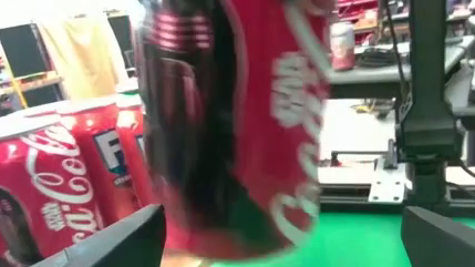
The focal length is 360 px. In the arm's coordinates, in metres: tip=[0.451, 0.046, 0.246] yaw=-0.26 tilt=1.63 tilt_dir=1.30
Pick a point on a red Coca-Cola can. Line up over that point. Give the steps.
Red Coca-Cola can: pixel (26, 156)
Going straight down, the gripper lands at: (285, 220)
Gap right in the picture ≈ -0.154 m
Gap up in the picture ≈ 0.115 m
Picture right, in the arm's axes = (cos(yaw), sin(yaw)) = (cos(-0.26), sin(-0.26)) = (0.966, -0.257)
Picture up, in the arm's axes = (-sin(yaw), cos(yaw)) = (0.257, 0.966)
Move = gap right * picture right + gap up * picture up = -0.154 * (0.966, -0.257) + 0.115 * (0.257, 0.966) = (-0.119, 0.151) m
Goal = tip + move = (0.451, 0.046) + (-0.119, 0.151) = (0.332, 0.197) m
Length of the move = sqrt((-0.119)^2 + 0.151^2) = 0.192 m
Lined up before the move (within 0.02 m)? 0.192 >= 0.02, so no
